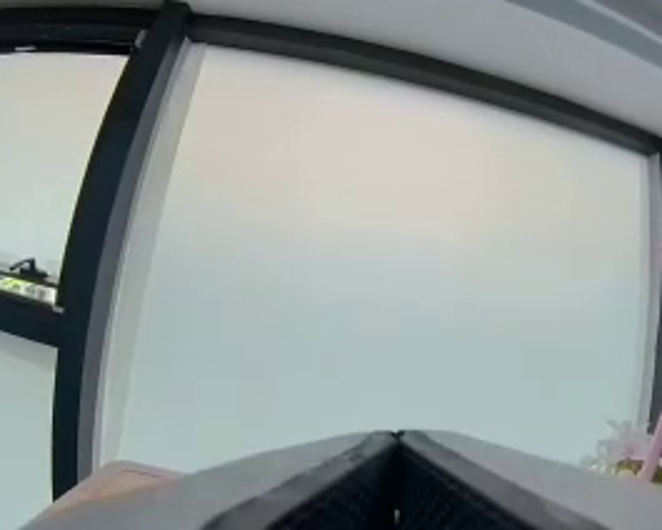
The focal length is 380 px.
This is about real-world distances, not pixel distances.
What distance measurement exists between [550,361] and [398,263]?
538 mm

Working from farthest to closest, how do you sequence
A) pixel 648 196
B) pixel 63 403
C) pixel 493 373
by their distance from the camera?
pixel 648 196
pixel 493 373
pixel 63 403

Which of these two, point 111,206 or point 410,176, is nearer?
point 111,206

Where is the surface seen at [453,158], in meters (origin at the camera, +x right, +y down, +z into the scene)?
(0.343, -0.306, 1.012)

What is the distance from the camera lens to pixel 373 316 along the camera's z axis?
0.95 meters

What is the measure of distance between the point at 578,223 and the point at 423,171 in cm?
52.6

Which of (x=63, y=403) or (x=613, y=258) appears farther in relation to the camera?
(x=613, y=258)

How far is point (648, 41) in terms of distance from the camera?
28.06 inches

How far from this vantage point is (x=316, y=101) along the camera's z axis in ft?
3.33

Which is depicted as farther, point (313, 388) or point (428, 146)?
point (428, 146)

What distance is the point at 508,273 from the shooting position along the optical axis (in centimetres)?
97.9

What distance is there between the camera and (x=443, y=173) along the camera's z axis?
1.00 meters

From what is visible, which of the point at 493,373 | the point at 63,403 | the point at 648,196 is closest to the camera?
the point at 63,403

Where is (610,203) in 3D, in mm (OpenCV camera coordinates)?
(912, -204, 1020)

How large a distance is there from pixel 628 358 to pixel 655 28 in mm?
1044

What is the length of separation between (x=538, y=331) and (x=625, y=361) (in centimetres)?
36.7

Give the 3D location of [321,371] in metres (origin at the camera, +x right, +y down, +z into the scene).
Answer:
(-0.029, 0.266, 0.936)

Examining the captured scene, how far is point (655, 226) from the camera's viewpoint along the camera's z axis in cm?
99.4

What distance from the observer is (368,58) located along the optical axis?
97.4cm

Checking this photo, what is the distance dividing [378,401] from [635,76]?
44.80 inches

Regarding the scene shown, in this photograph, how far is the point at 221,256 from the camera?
3.155ft

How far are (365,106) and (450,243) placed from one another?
0.46 meters

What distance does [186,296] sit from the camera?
0.95 meters
